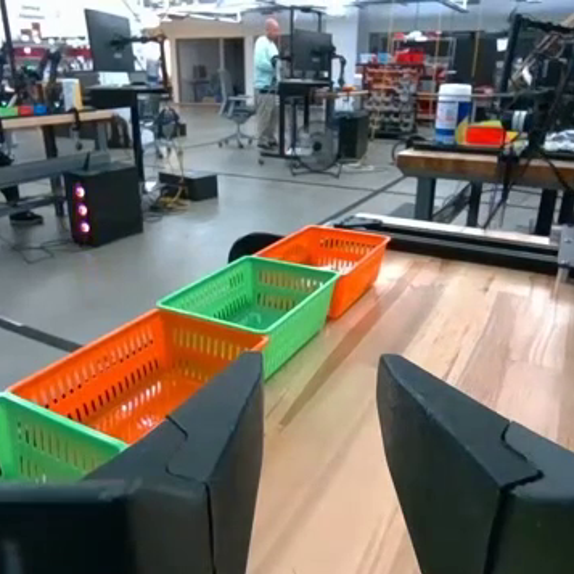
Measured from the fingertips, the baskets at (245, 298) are 450 mm away.
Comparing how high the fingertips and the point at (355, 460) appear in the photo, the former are higher.
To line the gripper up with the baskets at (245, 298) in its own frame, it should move 51 mm left and 138 mm down.
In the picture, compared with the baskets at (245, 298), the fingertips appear lower.
